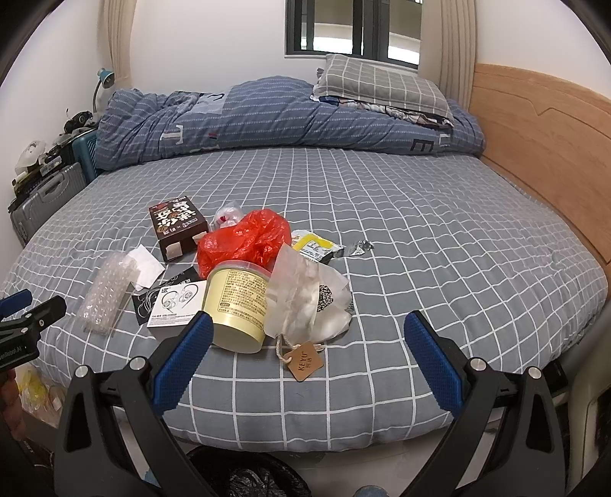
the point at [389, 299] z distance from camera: 12.0 inches
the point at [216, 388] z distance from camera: 7.8 inches
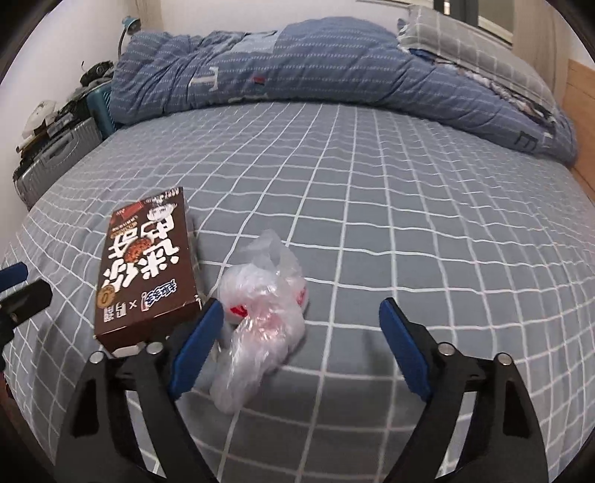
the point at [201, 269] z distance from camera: 7.7 inches
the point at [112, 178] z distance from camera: 13.8 inches
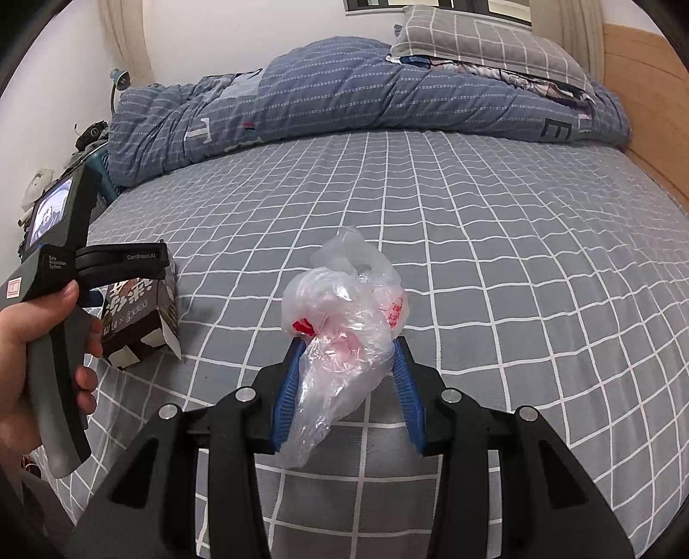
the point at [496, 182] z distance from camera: 14.4 inches
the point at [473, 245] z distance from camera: 10.2 inches
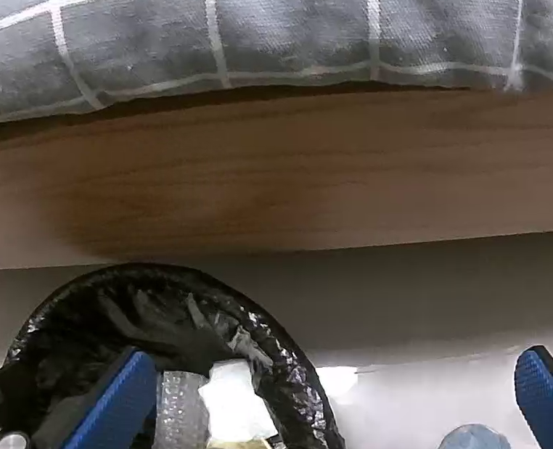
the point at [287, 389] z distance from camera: 11.2 inches
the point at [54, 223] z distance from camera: 10.7 inches
